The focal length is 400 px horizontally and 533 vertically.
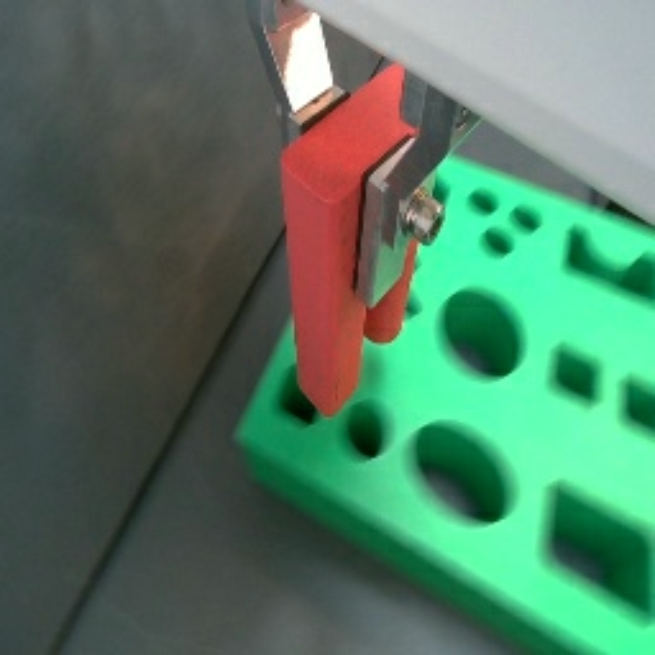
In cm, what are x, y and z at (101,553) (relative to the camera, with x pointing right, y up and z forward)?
(-13.0, -9.9, 23.5)

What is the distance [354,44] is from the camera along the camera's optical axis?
0.433 metres

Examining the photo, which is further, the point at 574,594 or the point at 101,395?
the point at 101,395

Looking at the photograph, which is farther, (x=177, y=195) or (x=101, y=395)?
(x=177, y=195)

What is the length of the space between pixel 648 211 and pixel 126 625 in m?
0.269

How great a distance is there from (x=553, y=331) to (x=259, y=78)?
0.894 feet

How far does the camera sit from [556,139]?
65mm

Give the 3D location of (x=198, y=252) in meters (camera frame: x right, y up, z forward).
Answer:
(-0.088, 0.043, 0.290)

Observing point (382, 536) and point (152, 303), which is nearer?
point (382, 536)

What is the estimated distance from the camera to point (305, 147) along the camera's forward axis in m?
0.121

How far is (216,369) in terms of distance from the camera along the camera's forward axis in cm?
29.8

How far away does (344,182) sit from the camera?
114 mm

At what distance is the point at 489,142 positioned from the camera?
0.415 m

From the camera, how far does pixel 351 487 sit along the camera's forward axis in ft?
0.690

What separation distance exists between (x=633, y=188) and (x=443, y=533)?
16.8 cm

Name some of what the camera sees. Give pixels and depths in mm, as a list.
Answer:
- long red bar (333, 269): 127 mm
- green board (512, 551): 196 mm

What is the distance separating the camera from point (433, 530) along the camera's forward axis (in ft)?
0.657

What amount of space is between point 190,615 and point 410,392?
0.521 feet
